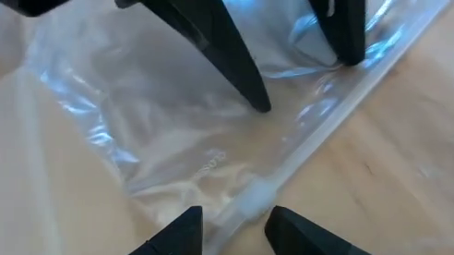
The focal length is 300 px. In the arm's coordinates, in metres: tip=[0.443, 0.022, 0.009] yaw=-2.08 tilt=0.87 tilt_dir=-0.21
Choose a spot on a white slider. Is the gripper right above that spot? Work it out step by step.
White slider: at (254, 196)
Where the gripper would land: (243, 224)
Offset right in the image ≈ 0.004 m
Offset up in the image ≈ 0.010 m
Image right, in the arm's axes = (cos(yaw), sin(yaw)) = (cos(-2.08), sin(-2.08)) = (-0.487, -0.873)
Image up, in the arm's axes = (-sin(yaw), cos(yaw)) = (0.873, -0.487)
Move = offset right × image right + offset up × image up = 0.004 × (-0.487, -0.873) + 0.010 × (0.873, -0.487) = (0.007, -0.008) m
Goal = tip + move = (0.443, 0.022) + (0.007, -0.008) = (0.450, 0.014) m
Distance to move = √(0.007² + (-0.008)²) = 0.011 m
Lined up (within 0.02 m)? 0.011 < 0.02, so yes
